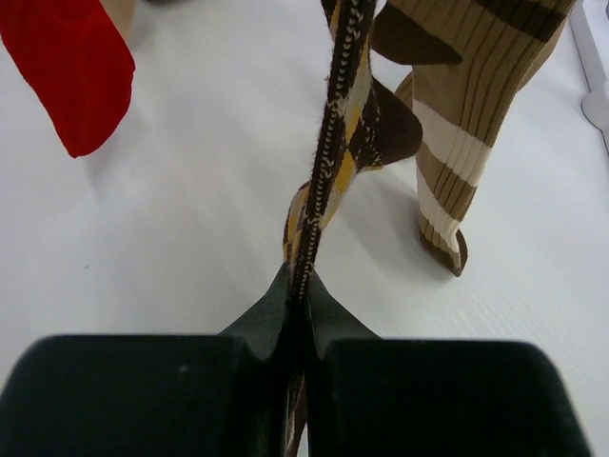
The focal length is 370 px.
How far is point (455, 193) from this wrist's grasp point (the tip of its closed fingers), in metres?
0.118

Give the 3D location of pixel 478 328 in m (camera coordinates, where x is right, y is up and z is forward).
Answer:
(0.115, -0.065, 0.246)

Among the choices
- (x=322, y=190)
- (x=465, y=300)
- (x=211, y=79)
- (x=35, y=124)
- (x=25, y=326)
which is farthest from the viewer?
(x=211, y=79)

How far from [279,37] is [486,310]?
311mm

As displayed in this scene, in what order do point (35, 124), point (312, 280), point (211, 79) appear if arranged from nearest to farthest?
point (312, 280) → point (35, 124) → point (211, 79)

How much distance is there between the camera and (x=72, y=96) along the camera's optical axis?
0.674 feet

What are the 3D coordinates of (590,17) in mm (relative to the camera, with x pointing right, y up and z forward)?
(325, 243, 423)

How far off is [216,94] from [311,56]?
106mm

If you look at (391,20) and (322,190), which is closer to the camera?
(322,190)

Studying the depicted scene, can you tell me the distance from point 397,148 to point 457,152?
82 millimetres

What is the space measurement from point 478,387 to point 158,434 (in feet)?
0.088

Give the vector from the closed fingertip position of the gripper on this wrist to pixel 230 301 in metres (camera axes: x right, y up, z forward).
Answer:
(-0.043, -0.026, 0.085)

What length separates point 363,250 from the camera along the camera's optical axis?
0.264 meters

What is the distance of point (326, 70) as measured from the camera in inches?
13.86

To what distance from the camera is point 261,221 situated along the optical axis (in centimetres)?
26.5

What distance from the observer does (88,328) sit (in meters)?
0.216

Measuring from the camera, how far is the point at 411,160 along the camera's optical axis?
311 mm

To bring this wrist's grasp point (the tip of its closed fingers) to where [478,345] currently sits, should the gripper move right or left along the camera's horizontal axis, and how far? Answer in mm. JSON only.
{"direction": "right", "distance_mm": 19}

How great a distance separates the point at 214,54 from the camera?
1.133ft

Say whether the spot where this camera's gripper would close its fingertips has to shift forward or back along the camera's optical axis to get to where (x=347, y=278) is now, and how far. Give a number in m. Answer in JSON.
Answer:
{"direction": "forward", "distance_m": 0.103}

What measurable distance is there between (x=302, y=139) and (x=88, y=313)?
197 millimetres

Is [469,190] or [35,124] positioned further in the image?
[35,124]

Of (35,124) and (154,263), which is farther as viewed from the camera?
(35,124)

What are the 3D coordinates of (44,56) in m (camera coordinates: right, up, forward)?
(-0.130, 0.087, 0.185)

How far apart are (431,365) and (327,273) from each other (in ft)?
0.720

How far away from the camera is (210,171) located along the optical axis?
0.280 metres

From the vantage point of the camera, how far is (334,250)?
0.261m
